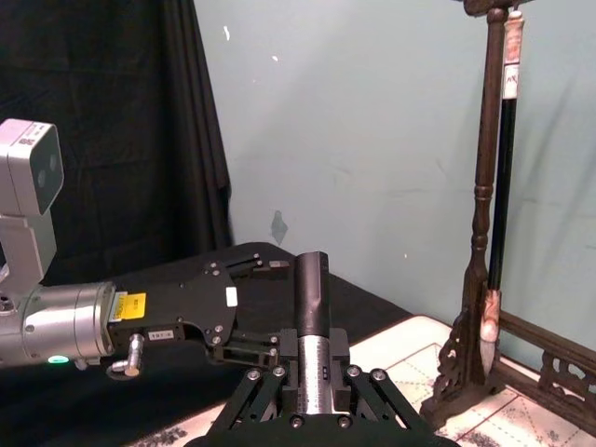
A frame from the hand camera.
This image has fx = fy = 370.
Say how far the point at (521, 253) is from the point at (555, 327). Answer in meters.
Approximately 0.079 meters.
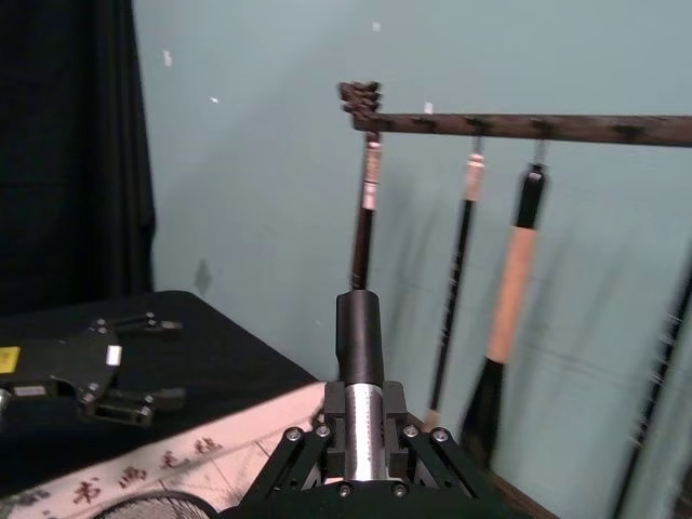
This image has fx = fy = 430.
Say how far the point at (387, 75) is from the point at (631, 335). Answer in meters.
Approximately 0.351 meters.
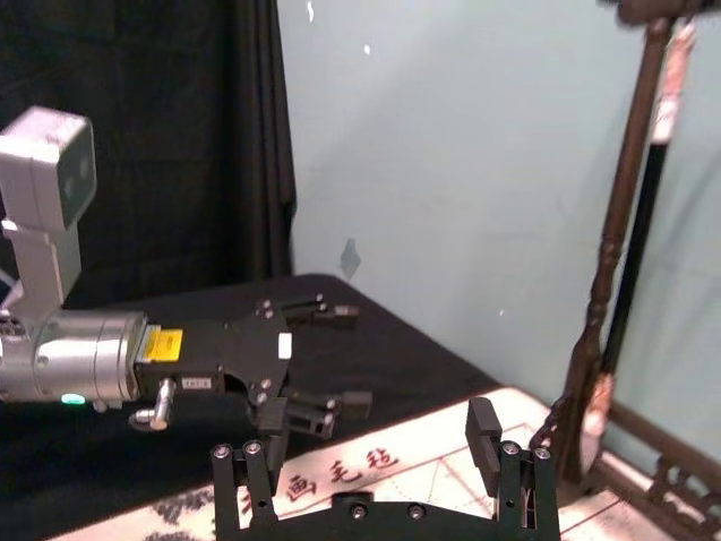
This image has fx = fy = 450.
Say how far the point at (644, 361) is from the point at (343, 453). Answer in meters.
Approximately 0.274 meters.
